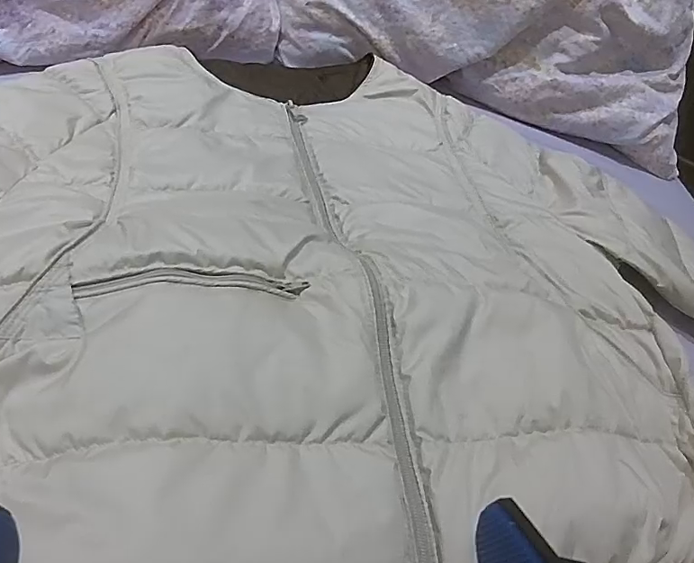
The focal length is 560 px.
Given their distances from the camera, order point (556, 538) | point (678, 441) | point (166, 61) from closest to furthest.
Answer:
point (556, 538) → point (678, 441) → point (166, 61)

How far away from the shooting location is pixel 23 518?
171 mm

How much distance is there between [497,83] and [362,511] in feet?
1.85

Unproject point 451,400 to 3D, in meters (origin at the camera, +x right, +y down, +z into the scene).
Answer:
(0.052, 0.057, 0.266)

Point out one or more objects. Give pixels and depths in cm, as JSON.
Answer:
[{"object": "pale grey puffer jacket", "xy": [236, 344], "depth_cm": 25.1}]

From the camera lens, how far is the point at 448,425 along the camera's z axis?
25.4 cm

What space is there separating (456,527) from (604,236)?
1.085 ft

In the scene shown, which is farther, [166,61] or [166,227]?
[166,61]

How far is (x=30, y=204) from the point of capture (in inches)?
12.00

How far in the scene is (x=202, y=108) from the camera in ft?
1.44

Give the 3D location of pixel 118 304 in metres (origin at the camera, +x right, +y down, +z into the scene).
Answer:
(-0.113, 0.010, 0.258)

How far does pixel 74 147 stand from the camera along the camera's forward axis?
364mm

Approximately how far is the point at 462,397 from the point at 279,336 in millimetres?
96

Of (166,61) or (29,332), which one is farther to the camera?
(166,61)

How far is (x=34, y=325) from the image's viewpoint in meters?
0.24

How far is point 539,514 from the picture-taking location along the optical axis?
0.738 feet

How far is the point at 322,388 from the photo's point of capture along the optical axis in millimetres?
241

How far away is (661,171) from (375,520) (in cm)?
72.0
